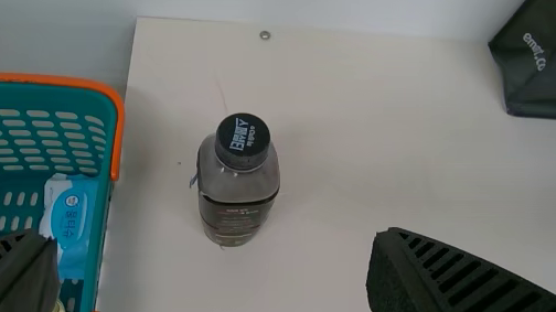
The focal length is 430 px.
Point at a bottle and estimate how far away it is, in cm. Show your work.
Location: (236, 162)
Edges: (197, 182), (280, 177)
Span in pixels = sqrt((280 - 197)^2 + (182 - 177)^2) = 83 px
Actual span: about 6.5 cm
Depth = focal length * actual span / span in pixels = 430 * 6.5 / 83 = 33.7 cm
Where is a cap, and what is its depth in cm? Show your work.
Location: (244, 132)
Edges: (242, 114), (242, 170)
Span in pixels = 170 - 114 = 56 px
Actual span: about 4.2 cm
Depth = focal length * actual span / span in pixels = 430 * 4.2 / 56 = 32.2 cm
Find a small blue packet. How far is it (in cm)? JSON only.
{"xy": [70, 195], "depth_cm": 55.1}
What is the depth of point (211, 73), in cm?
53.9
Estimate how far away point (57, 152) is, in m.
0.561
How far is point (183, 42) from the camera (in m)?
0.556
